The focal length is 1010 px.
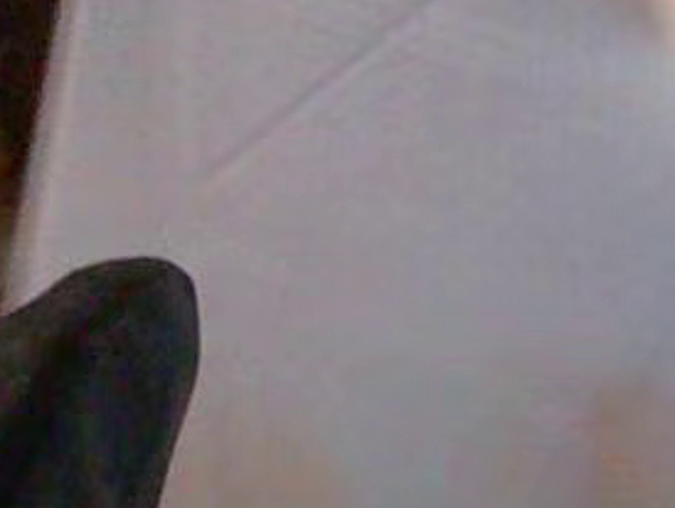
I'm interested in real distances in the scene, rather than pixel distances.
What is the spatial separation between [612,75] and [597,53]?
0.037ft

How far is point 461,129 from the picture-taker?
23.5cm

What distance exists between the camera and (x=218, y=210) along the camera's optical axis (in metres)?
0.22

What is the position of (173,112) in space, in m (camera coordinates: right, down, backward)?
(-0.040, -0.035, -0.254)

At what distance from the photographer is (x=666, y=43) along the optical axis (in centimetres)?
25.5

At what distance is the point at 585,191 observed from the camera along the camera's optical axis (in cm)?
21.3

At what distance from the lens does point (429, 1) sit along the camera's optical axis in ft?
0.94

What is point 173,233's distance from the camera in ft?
0.71

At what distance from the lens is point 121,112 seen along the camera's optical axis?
0.841 feet

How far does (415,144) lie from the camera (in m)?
0.23

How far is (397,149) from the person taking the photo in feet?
0.76

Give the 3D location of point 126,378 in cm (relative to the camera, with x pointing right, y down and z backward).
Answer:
(-1.7, 1.0, -8.6)

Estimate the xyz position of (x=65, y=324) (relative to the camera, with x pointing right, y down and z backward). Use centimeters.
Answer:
(-2.1, 0.6, -8.2)
